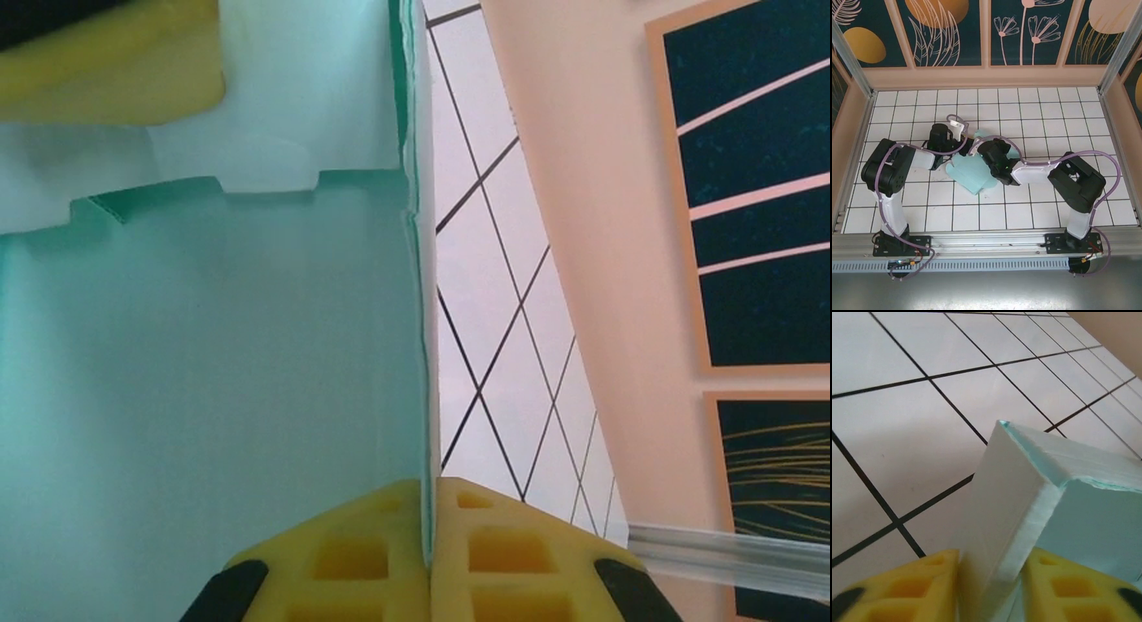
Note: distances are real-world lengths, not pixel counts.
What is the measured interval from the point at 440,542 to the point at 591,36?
1.390 feet

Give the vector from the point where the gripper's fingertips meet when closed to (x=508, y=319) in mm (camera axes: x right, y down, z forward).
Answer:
(65, -32, 274)

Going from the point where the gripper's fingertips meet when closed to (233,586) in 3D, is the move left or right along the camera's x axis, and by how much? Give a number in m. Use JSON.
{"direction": "left", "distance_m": 0.023}

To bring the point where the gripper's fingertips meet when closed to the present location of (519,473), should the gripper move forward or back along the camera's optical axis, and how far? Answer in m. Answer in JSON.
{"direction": "forward", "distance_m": 0.267}

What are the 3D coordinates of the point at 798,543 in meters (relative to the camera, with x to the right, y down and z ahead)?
(0.434, 0.257, 0.574)

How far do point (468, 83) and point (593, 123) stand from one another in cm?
13.4

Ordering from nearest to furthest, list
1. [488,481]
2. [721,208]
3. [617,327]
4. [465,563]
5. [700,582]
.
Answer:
[465,563] < [488,481] < [721,208] < [617,327] < [700,582]

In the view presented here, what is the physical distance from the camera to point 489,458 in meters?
0.323

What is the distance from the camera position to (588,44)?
39.1 cm

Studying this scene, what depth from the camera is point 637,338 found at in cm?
51.4

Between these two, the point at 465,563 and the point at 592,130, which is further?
the point at 592,130

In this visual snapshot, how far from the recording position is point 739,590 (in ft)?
1.936

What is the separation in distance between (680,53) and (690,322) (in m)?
0.236

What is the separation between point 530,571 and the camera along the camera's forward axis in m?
0.071

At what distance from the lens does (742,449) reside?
538 millimetres

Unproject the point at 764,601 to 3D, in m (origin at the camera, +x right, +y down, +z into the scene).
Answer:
(0.394, 0.322, 0.572)

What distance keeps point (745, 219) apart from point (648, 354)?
159mm

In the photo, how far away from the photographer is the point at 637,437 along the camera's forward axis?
1.908 feet

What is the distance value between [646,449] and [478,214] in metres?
0.401

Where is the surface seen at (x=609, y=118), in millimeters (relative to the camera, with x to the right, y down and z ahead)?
(159, -161, 413)

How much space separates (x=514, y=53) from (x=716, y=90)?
155 millimetres

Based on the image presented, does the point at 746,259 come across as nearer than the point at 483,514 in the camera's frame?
No

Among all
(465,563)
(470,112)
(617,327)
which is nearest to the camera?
(465,563)

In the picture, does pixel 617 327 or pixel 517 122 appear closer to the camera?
pixel 517 122

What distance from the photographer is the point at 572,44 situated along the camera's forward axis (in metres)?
0.395

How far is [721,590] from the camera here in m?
0.596

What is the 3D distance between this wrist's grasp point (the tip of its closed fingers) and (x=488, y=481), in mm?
239
